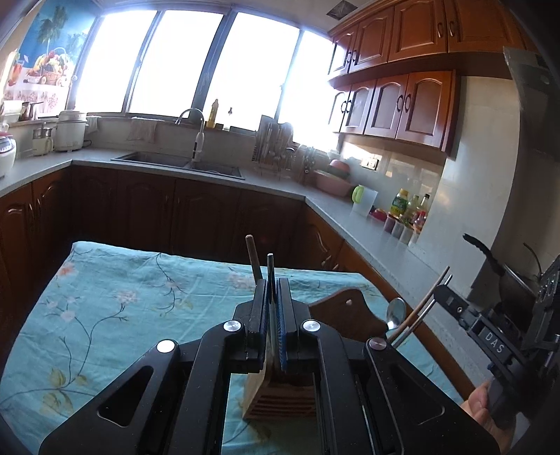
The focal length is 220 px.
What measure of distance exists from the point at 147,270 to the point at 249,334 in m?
0.389

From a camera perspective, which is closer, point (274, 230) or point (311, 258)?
point (311, 258)

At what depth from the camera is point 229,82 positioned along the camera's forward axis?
144.2cm

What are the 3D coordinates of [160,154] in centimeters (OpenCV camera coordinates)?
(-77.7, -53.9, 133.3)

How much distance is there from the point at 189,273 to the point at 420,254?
0.865m

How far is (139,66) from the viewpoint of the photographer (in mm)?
1171

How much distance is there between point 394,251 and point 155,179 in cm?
115.3

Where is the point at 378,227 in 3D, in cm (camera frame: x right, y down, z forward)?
(56.4, -1.3, 102.5)

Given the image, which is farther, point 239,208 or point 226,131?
point 226,131

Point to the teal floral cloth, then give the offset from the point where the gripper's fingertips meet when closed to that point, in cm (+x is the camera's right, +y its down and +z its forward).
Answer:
(115,308), offset (-25.1, 9.4, 14.0)

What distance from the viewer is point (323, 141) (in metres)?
1.797

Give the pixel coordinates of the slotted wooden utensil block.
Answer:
(280,395)

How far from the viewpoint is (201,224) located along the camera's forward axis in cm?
114.7

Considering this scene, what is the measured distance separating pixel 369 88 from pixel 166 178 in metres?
1.342

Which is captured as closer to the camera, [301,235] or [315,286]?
[315,286]

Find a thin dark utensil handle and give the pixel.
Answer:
(270, 268)

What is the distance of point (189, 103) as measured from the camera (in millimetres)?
1450

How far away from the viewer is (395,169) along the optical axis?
1203mm

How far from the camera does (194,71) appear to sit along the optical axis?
134.0cm

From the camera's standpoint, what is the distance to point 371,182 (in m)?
1.428
